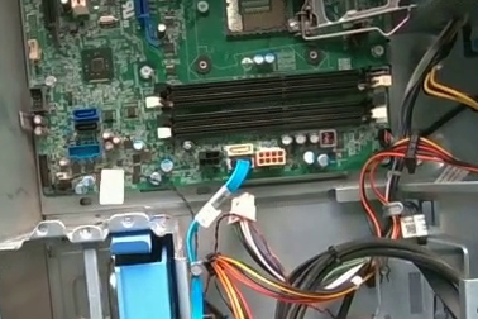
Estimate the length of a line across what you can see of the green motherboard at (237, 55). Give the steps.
Actual size: about 24.7 cm
Edges: (27, 55), (387, 55)
Size in pixels = 387 - 27 = 360 px
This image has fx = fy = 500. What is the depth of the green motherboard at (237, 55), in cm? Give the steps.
Distance from the camera = focal length * actual size / size in pixels = 500 * 24.7 / 360 = 34.3 cm
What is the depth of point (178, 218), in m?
0.362
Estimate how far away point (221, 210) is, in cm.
36.2
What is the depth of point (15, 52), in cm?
33.2
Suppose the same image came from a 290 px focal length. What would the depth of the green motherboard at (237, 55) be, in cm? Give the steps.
Distance from the camera = focal length * actual size / size in pixels = 290 * 24.7 / 360 = 19.9 cm
